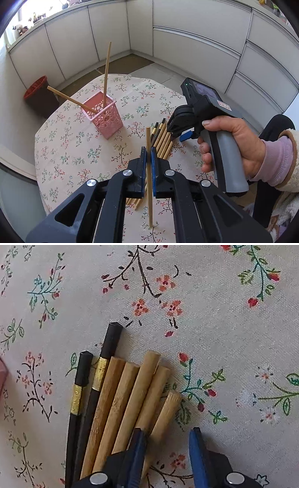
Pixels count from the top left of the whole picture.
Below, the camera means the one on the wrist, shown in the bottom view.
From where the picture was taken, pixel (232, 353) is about 11.0 centimeters away.
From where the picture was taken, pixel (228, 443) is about 11.1 centimeters away.
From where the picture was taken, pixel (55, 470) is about 16.4 centimeters away.
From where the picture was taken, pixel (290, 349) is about 9.8 centimeters away.
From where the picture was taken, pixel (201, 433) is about 11.7 centimeters away.
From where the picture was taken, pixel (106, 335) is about 13.1 centimeters away.
